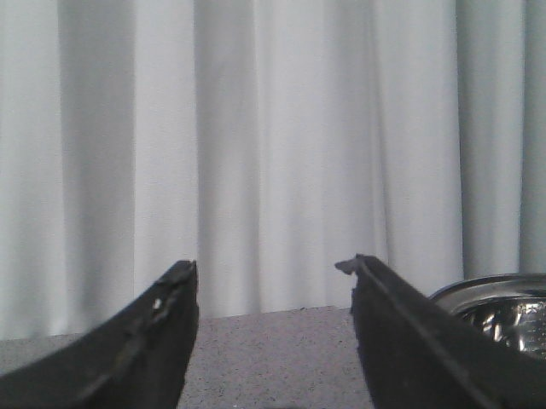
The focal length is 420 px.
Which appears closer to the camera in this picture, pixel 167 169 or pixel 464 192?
pixel 167 169

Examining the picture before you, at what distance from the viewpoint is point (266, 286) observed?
639 millimetres

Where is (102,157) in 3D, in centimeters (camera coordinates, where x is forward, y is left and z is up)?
(58.9, 23.8, 4.2)

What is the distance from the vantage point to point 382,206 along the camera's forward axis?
25.12 inches

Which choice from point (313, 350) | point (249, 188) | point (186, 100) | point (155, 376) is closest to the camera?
point (155, 376)

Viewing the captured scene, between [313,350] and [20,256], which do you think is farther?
[20,256]

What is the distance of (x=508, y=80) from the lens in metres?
0.63

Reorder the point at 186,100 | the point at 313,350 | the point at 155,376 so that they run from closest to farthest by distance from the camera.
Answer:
the point at 155,376 → the point at 313,350 → the point at 186,100

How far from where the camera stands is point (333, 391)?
446 millimetres

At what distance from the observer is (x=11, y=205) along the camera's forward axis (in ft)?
1.87

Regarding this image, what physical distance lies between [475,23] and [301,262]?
44.4cm

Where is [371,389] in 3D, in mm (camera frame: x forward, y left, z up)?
(100, -23, -48)

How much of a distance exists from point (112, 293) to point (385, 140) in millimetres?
465

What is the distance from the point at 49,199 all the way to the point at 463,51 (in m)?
0.64

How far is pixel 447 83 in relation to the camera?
2.033 feet

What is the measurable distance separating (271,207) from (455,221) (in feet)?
0.92

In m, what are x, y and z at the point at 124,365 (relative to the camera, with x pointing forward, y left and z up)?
(0.063, 0.022, -0.027)

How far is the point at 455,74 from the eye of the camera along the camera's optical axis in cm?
62.3

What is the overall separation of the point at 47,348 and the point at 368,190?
49.5 centimetres

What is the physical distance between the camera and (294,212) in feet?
2.03

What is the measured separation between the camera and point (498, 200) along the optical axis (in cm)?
64.7

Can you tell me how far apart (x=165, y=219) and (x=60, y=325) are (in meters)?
0.21
